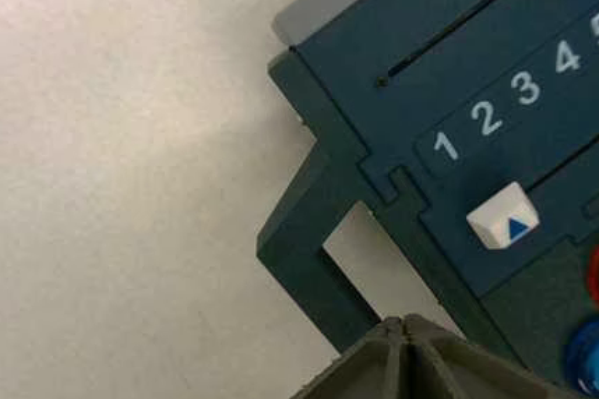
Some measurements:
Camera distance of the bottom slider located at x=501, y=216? approx. 18.2 centimeters
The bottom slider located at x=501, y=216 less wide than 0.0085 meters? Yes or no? no
